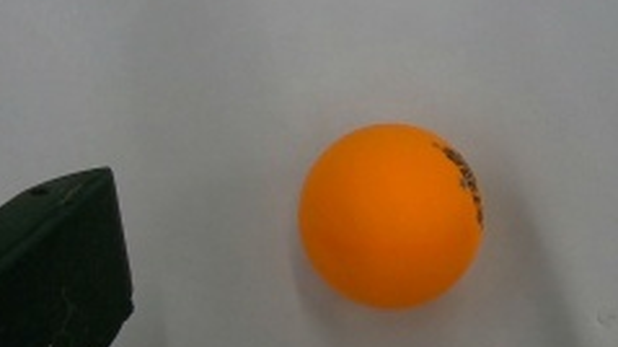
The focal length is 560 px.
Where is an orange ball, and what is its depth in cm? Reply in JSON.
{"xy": [394, 213], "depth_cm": 10.7}
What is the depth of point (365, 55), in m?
0.158
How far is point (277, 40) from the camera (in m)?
0.159
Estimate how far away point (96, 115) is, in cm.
15.5
